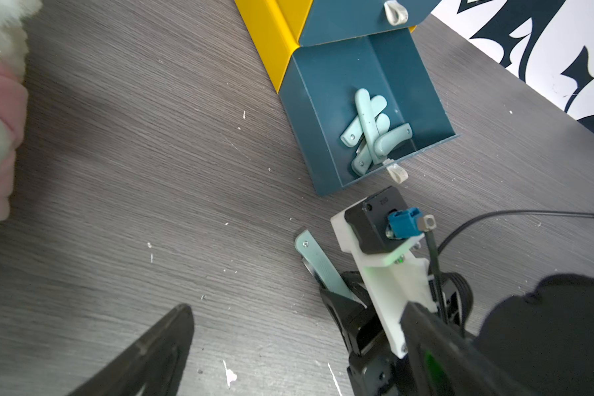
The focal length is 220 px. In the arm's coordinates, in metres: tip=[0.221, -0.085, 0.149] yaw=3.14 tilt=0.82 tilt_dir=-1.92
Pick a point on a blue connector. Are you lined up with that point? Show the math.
Blue connector: pixel (404, 223)
Where the gripper would land, going straight down: (247, 287)
Error right in the image ≈ 0.072 m
Error up in the image ≈ 0.041 m
Image right, in the arm's axes = (cos(yaw), sin(yaw)) = (cos(3.14), sin(3.14)) = (-1.000, 0.002)
Image up, in the arm's axes = (-sin(yaw), cos(yaw)) = (-0.002, -1.000)
Move = error right * image right + error up * image up = 0.072 * (-1.000, 0.002) + 0.041 * (-0.002, -1.000) = (-0.072, -0.041) m
Target = tip + move = (0.221, -0.085) + (-0.072, -0.041) = (0.149, -0.126) m
Length of the move = sqrt((-0.072)^2 + (-0.041)^2) = 0.083 m
Lined up (within 0.02 m)? 0.083 >= 0.02, so no
